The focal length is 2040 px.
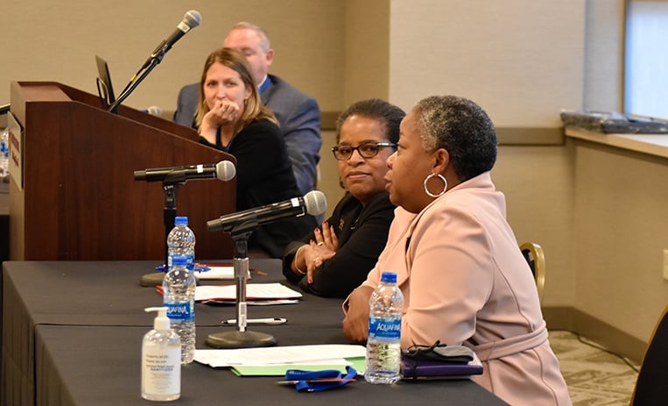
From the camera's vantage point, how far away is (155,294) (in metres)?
5.94

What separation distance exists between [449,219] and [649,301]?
5.81m

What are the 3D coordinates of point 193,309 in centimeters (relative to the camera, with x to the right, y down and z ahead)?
(-30, 23, 436)

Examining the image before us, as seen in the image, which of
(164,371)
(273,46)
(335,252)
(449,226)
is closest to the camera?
(164,371)

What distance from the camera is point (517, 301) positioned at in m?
4.56

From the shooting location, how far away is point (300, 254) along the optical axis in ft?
20.8

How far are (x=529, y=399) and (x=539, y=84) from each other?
7156 mm

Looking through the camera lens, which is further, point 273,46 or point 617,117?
point 273,46

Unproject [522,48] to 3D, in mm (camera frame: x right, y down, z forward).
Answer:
(1061, -869, 11500)

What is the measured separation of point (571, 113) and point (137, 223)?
4928 mm

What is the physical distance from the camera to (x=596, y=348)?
1095cm

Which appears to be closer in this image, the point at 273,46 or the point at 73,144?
the point at 73,144

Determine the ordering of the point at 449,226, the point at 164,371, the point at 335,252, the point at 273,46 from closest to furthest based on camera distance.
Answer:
1. the point at 164,371
2. the point at 449,226
3. the point at 335,252
4. the point at 273,46

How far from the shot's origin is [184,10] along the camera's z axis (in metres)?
13.4

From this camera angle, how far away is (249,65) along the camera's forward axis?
9391mm

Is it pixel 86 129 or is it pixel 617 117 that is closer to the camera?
pixel 86 129

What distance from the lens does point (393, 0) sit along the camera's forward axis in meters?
11.3

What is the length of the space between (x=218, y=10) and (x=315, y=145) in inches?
94.2

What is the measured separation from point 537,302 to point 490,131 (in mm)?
418

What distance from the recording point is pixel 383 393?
3.88 meters

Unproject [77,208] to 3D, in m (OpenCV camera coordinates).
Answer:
(-0.86, 0.02, 6.83)

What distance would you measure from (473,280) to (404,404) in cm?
64

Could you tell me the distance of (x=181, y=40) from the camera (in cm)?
1345
